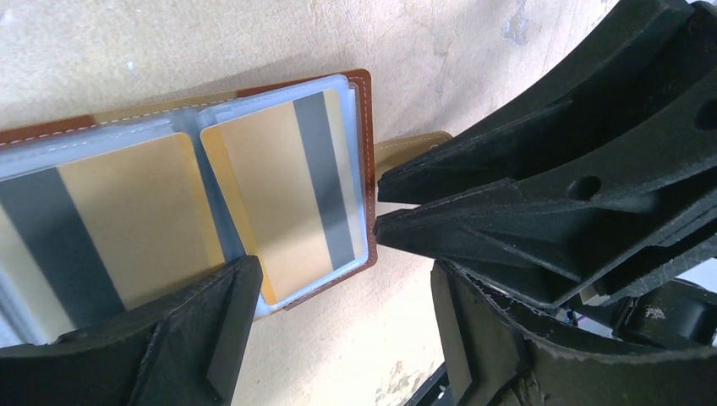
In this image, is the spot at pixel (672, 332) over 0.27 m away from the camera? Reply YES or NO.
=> YES.
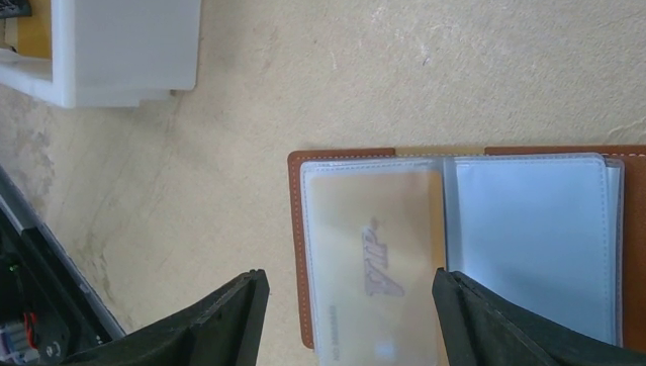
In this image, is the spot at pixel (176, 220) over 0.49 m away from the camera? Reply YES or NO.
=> NO.
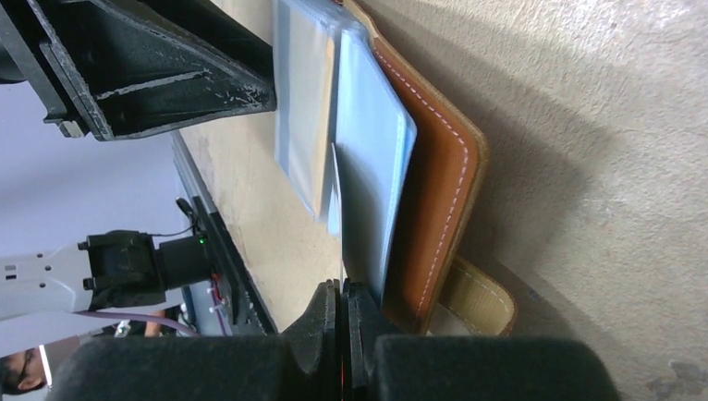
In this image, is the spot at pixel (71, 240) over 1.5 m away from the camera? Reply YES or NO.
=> NO.
